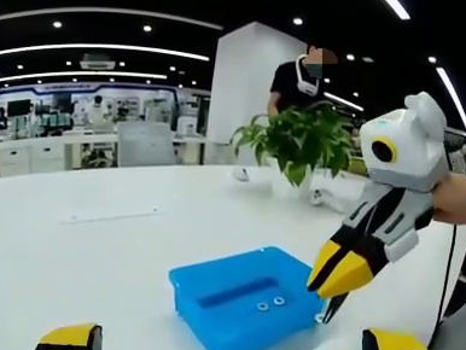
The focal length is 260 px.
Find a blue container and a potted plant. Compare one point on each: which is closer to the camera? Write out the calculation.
Blue container: at (243, 302), depth: about 31.2 cm
Potted plant: at (302, 140), depth: about 67.9 cm
Depths: 31.2 < 67.9
Answer: blue container
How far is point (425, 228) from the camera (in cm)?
69.5
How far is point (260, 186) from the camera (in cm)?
95.3
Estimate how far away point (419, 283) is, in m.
0.377
